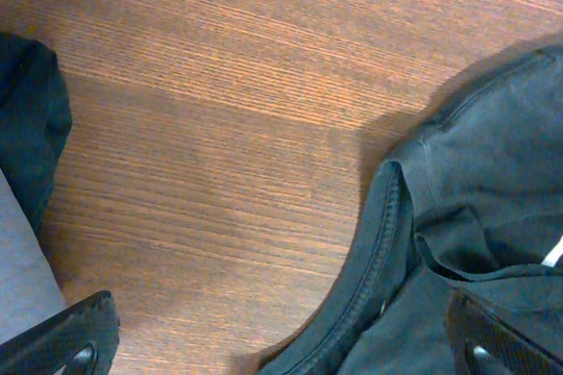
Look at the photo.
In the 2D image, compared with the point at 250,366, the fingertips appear higher.
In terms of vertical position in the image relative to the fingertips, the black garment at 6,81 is further up.
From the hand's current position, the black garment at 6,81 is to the left.
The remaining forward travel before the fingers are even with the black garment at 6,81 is 4 in.
